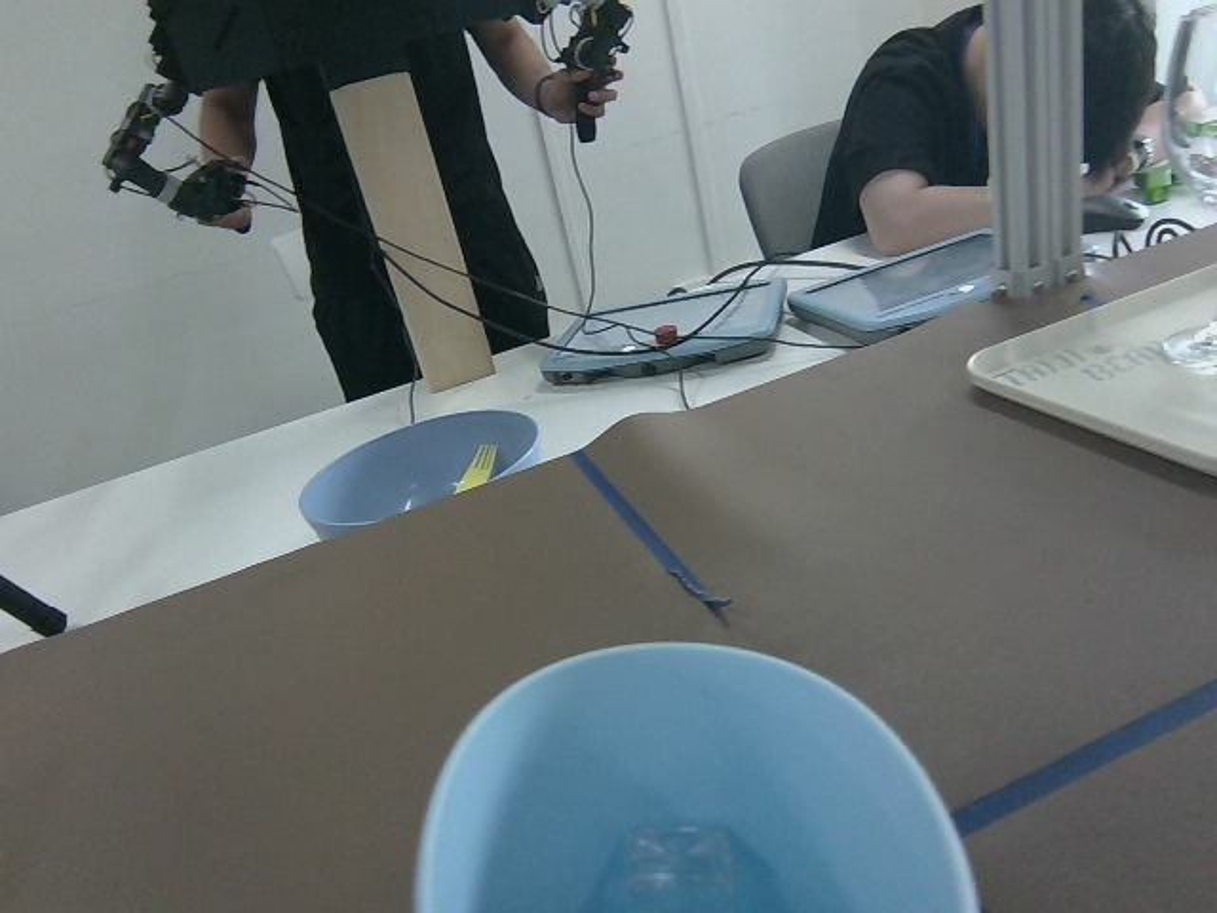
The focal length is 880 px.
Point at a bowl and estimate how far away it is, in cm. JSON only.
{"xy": [411, 466], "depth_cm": 78.2}
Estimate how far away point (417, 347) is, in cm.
116.8
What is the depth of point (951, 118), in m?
1.310
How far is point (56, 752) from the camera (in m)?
0.450
